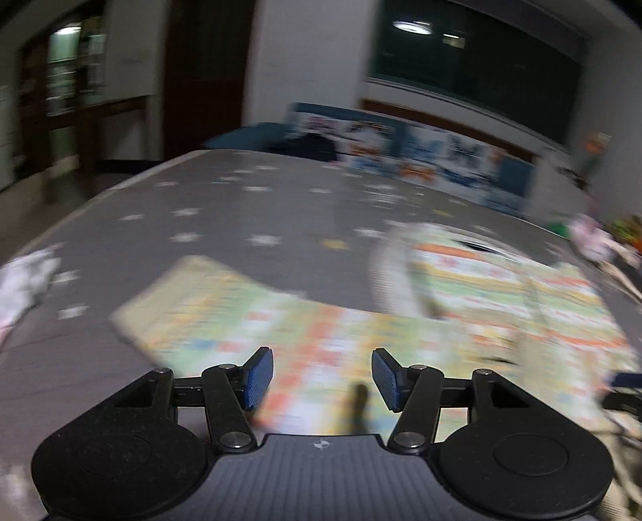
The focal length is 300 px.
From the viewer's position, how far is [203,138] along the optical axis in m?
2.158

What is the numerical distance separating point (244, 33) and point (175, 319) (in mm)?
2404

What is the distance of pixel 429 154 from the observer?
5.378 ft

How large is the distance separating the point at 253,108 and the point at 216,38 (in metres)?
0.804

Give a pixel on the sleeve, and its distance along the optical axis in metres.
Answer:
(241, 313), 0.220 metres

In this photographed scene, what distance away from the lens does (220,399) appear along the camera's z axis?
0.079 metres

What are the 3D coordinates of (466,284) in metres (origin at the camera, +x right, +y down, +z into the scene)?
(0.161, 0.003, 0.310)

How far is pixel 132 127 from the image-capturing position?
6.745 feet

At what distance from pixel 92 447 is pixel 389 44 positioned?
116.48 inches

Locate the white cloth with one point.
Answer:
(24,281)

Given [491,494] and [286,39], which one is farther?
[286,39]

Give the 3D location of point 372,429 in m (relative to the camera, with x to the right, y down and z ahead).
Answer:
(0.029, 0.088, 0.162)

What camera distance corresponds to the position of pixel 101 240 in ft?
0.920

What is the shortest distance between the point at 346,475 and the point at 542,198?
215.0 cm

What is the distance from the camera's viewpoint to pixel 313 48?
1570 mm

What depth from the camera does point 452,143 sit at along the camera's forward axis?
1.587 m

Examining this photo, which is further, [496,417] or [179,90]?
[179,90]

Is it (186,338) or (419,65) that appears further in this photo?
(419,65)

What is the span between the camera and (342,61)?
1.605 meters
